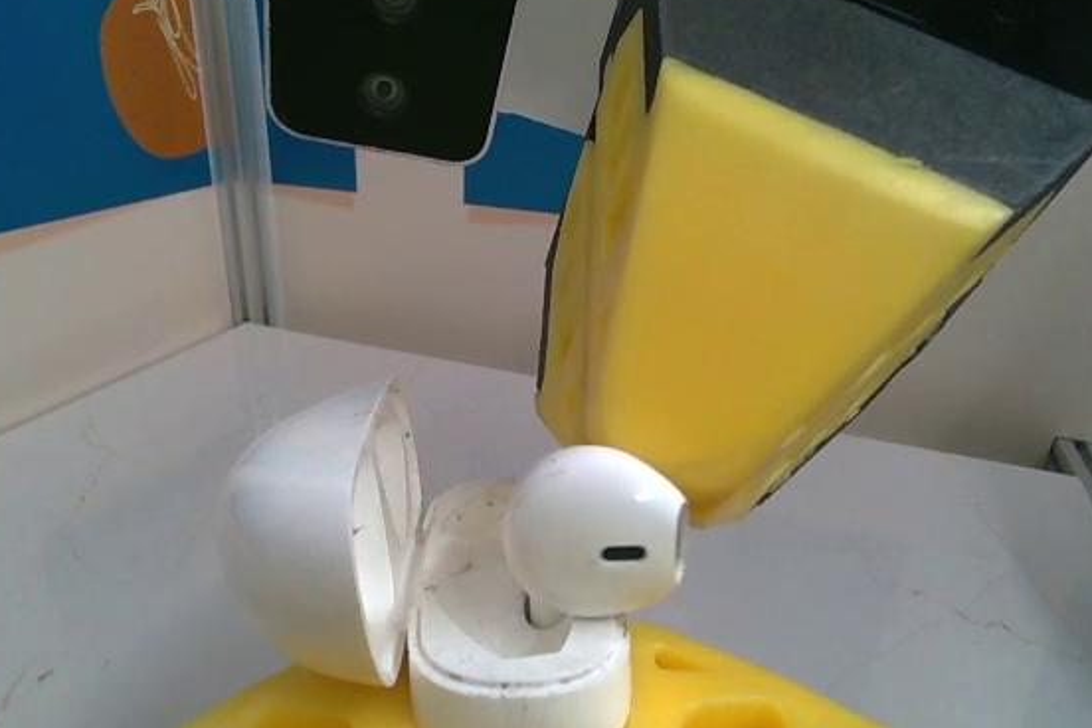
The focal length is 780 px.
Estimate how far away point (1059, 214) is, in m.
0.532
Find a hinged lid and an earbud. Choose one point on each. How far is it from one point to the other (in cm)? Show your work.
Hinged lid: at (321, 505), depth ≈ 6.4 cm
Earbud: at (594, 521), depth ≈ 6.3 cm
Gap in the image plane ≈ 2.2 cm
Depth gap = 6.4 − 6.3 = 0.1 cm
Distance = √(gap in the image plane² + depth gap²) = √(2.2² + 0.1²) = 2.2 cm
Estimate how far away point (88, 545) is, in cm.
43.1
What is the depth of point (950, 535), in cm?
46.0
